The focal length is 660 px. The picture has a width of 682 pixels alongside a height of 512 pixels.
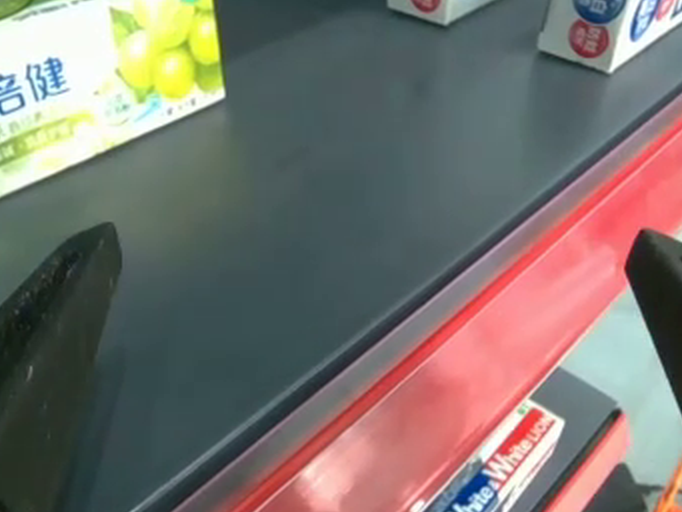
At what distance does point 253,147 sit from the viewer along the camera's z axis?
24.7 cm

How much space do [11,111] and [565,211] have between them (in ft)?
0.61

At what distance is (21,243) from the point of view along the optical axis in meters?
0.20

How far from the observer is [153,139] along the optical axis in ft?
0.82

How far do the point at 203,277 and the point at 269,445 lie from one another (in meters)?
0.06

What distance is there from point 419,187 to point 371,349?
0.07 m

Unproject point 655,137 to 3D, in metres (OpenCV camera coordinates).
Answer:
(0.121, -0.046, 0.259)

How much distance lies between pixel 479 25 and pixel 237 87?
13.0 cm

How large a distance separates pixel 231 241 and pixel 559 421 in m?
0.47

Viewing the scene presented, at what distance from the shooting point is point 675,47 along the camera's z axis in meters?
0.31

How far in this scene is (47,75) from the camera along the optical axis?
0.699ft

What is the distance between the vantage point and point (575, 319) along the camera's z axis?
0.24 meters

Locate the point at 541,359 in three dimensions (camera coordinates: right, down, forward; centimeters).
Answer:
(6.9, 3.6, 22.7)

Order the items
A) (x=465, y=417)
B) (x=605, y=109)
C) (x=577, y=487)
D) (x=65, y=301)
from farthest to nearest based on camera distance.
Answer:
(x=577, y=487)
(x=605, y=109)
(x=465, y=417)
(x=65, y=301)

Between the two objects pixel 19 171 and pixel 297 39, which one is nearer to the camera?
pixel 19 171

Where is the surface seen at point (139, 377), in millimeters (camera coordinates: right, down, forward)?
(-51, 31, 164)

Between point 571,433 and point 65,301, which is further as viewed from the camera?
point 571,433

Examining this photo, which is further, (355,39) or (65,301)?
(355,39)

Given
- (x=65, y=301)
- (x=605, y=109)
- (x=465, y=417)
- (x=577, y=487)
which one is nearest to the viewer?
(x=65, y=301)

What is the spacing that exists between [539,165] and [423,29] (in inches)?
4.87

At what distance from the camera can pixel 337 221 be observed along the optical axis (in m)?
0.21

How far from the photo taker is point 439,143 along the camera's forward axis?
0.822ft

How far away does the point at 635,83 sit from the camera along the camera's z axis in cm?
28.6
